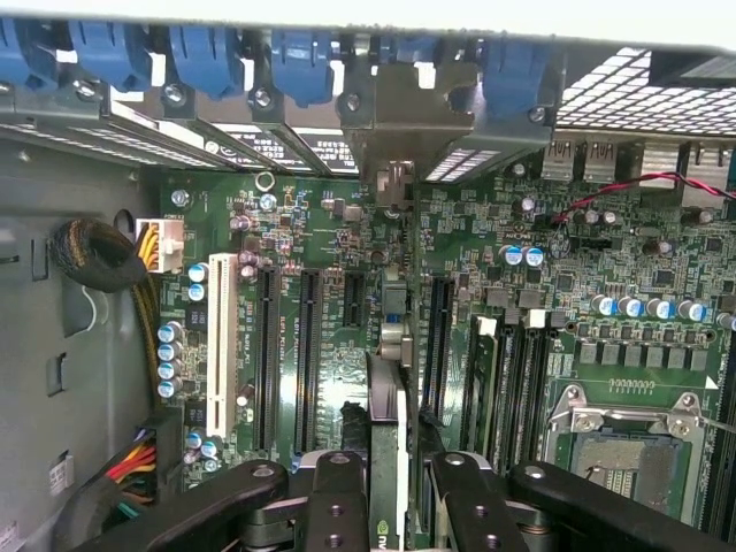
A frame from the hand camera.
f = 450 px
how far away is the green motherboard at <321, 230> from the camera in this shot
roughly 21.3 cm
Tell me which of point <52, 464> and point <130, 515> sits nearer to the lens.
point <52, 464>
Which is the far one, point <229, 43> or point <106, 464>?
point <106, 464>
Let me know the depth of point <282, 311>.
roughly 21.8 cm
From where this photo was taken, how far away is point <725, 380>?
roughly 21.6 cm
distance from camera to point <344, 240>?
roughly 21.3 cm
